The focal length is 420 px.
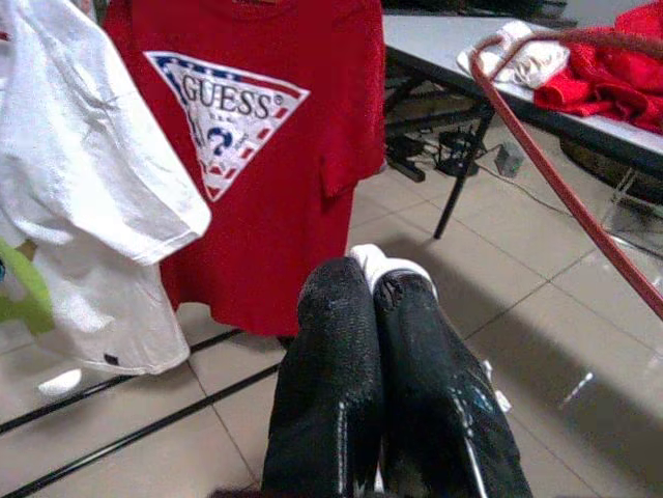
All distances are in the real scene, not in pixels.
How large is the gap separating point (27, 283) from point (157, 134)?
0.31m

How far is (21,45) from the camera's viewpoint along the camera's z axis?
392 mm

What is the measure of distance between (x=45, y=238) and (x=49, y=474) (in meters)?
0.49

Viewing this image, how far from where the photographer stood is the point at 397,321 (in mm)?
72

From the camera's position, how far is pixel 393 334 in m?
0.07

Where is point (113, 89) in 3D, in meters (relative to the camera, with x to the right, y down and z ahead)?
(-0.217, -0.157, 0.413)

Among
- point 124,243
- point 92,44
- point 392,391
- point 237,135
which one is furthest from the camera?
point 237,135

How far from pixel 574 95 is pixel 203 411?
0.83 metres

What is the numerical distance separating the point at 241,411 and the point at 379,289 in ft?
2.86

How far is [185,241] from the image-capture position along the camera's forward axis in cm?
51.5

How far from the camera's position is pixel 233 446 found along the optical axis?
82.0 centimetres

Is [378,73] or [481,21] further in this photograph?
[481,21]

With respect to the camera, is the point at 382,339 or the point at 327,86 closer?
the point at 382,339

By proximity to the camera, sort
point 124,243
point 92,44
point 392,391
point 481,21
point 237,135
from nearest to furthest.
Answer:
point 392,391, point 92,44, point 124,243, point 237,135, point 481,21

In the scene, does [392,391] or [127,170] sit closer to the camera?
[392,391]

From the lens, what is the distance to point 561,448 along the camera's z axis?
0.92m

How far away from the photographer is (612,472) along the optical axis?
0.90 meters

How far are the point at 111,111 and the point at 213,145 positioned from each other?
0.752 feet

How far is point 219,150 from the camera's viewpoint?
652 millimetres

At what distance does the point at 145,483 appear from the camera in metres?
0.75

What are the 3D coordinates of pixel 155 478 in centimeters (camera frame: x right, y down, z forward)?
(-32.1, 40.6, 75.7)

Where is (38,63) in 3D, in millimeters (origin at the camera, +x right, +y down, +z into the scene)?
(-281, -177, 401)

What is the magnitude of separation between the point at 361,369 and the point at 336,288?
1.9cm
